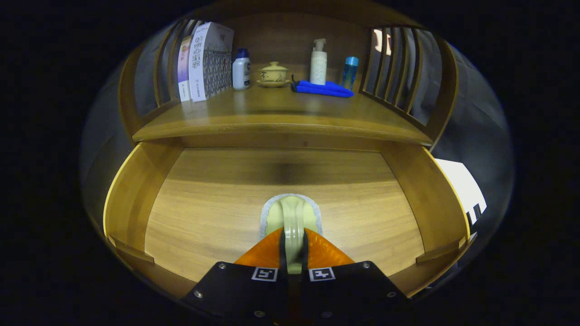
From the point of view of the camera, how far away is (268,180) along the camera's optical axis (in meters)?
0.24

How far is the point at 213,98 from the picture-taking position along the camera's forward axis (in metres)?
0.24

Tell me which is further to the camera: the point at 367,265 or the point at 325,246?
the point at 325,246

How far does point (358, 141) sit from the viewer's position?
30.2cm

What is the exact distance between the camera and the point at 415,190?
206 millimetres

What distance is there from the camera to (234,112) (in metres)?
0.18

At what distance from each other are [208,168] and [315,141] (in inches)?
8.77

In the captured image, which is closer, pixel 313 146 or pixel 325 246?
pixel 325 246

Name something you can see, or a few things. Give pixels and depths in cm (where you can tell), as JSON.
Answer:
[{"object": "lidded tea bowl", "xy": [274, 74], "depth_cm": 27.5}, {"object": "pump bottle", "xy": [318, 63], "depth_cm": 28.5}, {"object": "pulled-out drawer", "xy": [136, 190]}, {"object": "countertop", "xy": [281, 117], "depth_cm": 17.1}, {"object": "blue folded cloth", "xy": [321, 88], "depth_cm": 27.7}, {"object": "pale green brush", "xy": [292, 217]}]

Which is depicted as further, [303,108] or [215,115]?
[303,108]

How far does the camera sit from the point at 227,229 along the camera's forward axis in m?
0.17

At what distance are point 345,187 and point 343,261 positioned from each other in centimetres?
17.8

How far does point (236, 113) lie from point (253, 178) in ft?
0.41

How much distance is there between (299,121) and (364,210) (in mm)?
182

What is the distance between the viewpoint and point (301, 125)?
0.16 meters

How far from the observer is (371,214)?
205mm

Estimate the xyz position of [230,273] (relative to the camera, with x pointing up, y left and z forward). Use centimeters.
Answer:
(-6.6, 3.5, 5.6)

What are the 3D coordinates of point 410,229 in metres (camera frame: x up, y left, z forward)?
(-0.122, -0.203, 0.177)
